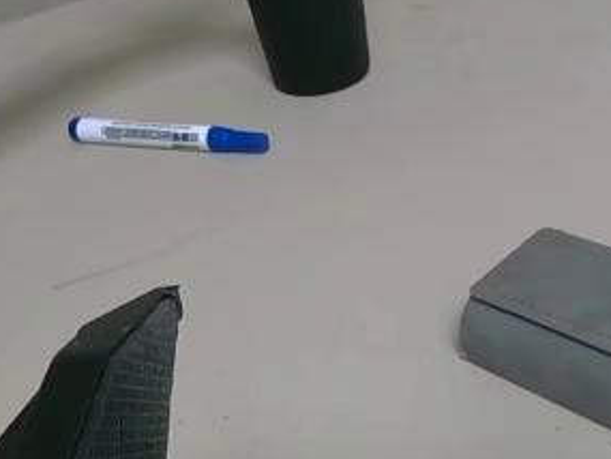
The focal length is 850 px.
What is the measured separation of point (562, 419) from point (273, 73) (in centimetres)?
32.7

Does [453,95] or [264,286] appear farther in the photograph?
[453,95]

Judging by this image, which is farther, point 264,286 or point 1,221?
point 1,221

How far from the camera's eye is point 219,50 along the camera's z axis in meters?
0.62

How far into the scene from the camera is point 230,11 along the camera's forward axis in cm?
69.2

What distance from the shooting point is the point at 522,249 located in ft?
1.02

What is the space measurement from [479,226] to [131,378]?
0.28 meters

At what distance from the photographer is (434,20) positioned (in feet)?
1.98

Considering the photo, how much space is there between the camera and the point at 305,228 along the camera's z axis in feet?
1.31

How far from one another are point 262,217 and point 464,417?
0.550 feet

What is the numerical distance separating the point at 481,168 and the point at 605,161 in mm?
60

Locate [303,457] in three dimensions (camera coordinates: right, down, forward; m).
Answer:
(-0.001, 0.076, 0.278)

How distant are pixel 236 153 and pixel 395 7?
22.8 cm

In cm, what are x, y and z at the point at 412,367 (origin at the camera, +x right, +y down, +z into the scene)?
(3.9, 5.1, 30.6)

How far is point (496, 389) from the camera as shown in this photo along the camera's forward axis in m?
0.29

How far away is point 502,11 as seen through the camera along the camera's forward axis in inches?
23.61

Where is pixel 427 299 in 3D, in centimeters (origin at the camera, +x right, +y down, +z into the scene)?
(4.9, 2.8, 33.8)

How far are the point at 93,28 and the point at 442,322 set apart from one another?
19.28 inches

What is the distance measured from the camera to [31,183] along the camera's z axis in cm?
48.5

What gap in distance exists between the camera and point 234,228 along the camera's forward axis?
41.0cm
